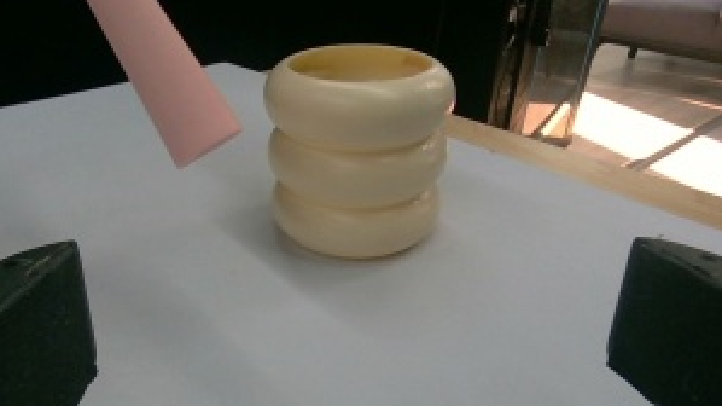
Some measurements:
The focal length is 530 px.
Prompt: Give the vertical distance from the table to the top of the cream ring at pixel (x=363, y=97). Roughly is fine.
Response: It reaches 4 in.

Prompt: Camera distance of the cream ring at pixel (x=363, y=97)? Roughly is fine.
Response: 10 in, roughly.

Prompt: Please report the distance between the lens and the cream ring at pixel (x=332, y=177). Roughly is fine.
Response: Somewhere near 11 in.

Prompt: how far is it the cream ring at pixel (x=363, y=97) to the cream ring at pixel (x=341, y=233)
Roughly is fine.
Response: ~3 in

